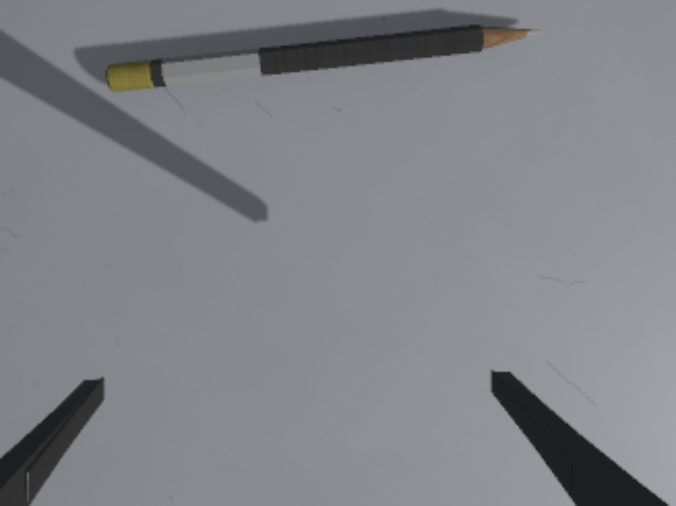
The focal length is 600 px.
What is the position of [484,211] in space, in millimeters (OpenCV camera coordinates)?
(48, -15, 200)

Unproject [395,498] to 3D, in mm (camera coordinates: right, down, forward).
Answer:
(18, 80, 216)

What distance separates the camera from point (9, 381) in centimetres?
19.8

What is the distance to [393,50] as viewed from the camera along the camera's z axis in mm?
180

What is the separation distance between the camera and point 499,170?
19.8 cm

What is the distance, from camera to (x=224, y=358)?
0.20 meters

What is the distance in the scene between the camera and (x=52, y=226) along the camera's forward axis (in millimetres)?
190

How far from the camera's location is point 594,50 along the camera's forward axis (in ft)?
0.64

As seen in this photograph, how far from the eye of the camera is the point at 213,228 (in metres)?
0.19

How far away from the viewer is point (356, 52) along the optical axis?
0.18 m

